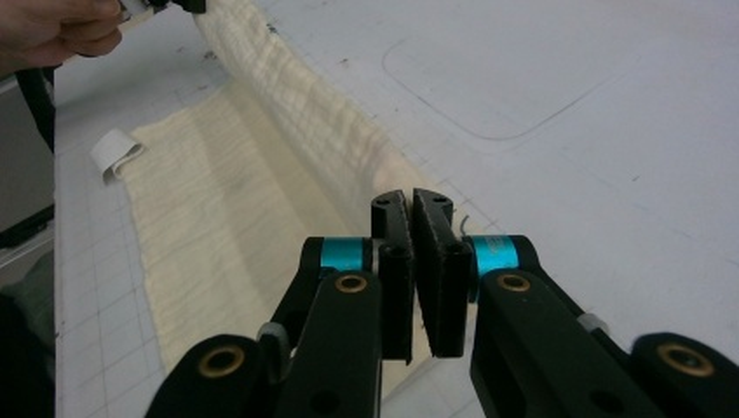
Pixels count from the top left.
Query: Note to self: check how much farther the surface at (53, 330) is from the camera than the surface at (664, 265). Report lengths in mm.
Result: 156 millimeters.
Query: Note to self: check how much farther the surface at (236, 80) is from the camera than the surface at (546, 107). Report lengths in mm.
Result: 106 millimeters.
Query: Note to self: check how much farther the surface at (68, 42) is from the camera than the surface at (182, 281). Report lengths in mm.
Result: 85 millimeters.
